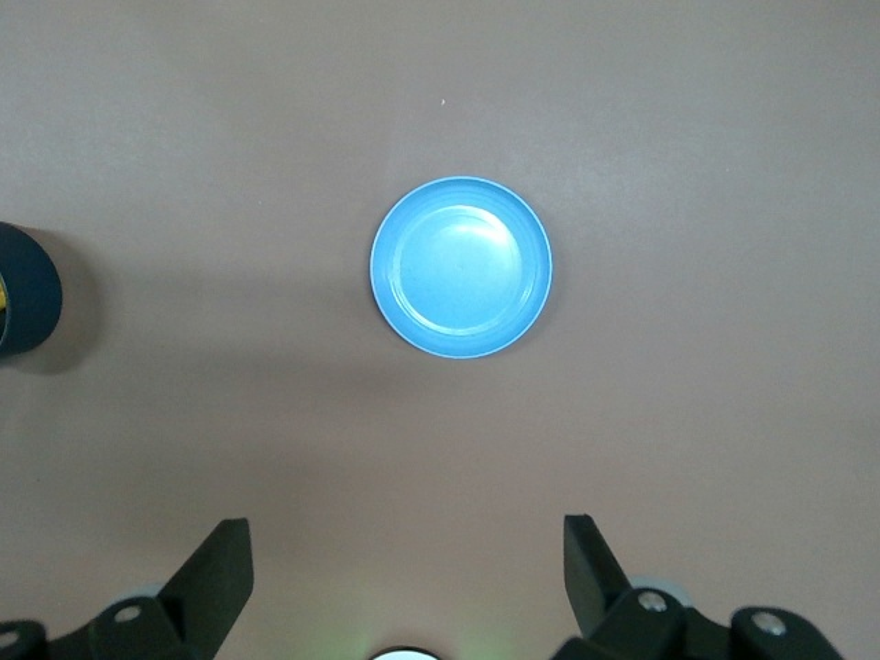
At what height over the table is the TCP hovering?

about 456 millimeters

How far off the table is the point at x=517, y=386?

about 0 millimeters

